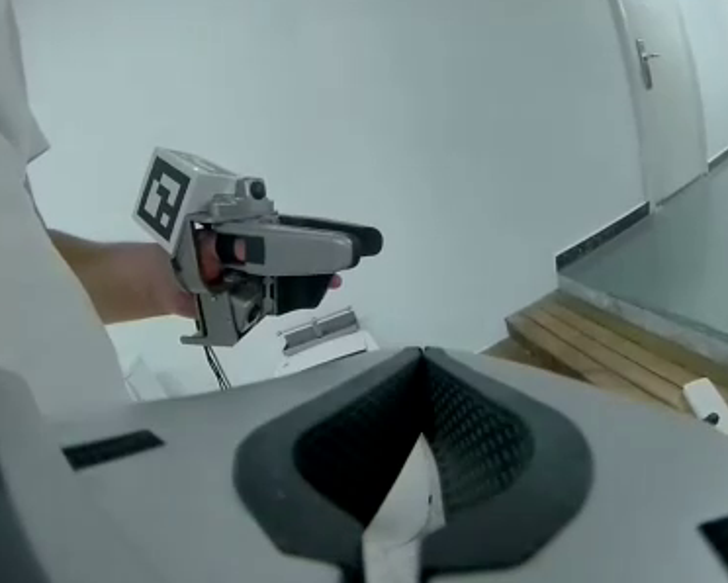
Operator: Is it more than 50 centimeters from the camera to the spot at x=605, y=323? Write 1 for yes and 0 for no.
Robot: 1
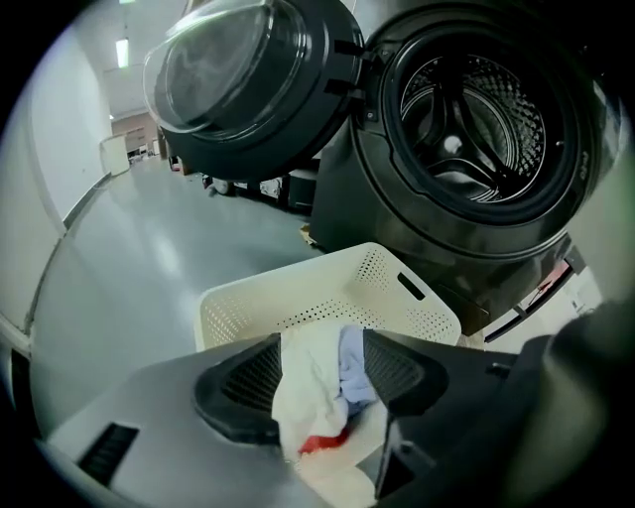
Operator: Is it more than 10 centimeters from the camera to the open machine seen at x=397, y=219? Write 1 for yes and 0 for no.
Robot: 1
